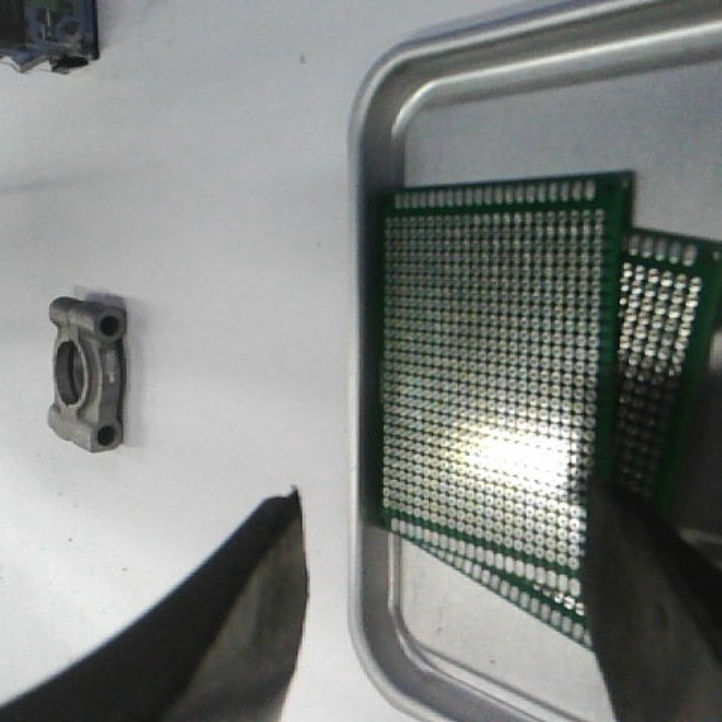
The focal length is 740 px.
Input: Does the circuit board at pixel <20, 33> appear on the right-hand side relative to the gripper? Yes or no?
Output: no
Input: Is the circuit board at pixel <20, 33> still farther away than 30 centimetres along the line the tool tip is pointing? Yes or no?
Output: no
